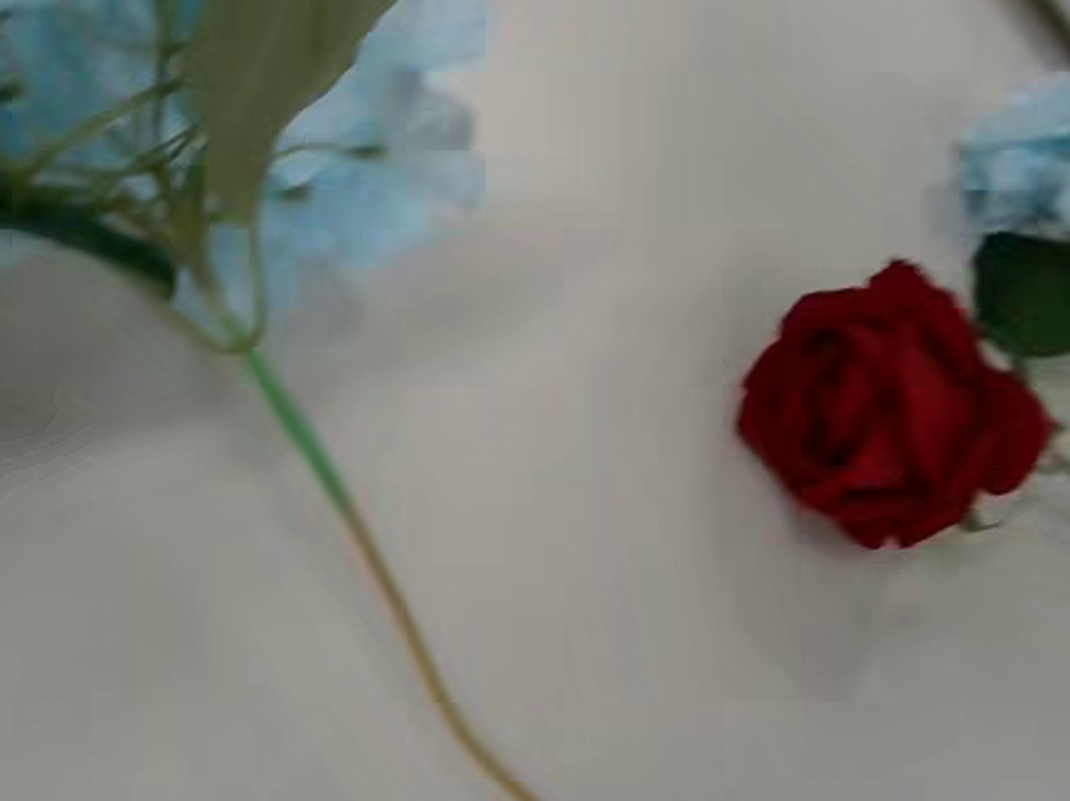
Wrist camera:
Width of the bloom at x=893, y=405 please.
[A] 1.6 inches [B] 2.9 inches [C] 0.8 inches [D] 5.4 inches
[B] 2.9 inches

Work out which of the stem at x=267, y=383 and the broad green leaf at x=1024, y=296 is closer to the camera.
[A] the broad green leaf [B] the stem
[B] the stem

